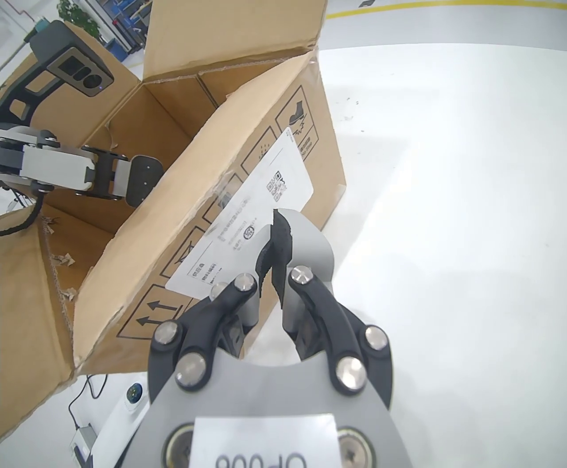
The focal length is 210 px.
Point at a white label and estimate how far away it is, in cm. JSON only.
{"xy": [252, 213], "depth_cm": 14.9}
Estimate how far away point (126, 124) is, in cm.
31.4
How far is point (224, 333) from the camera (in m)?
0.07
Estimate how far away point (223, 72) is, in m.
0.20
